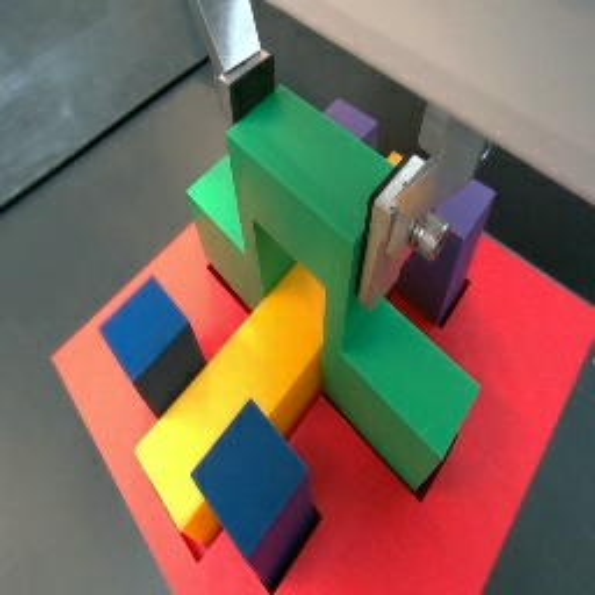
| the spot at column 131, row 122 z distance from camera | 16.6 inches |
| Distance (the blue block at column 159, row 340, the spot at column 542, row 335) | 7.9 inches |
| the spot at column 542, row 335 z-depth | 7.8 inches |
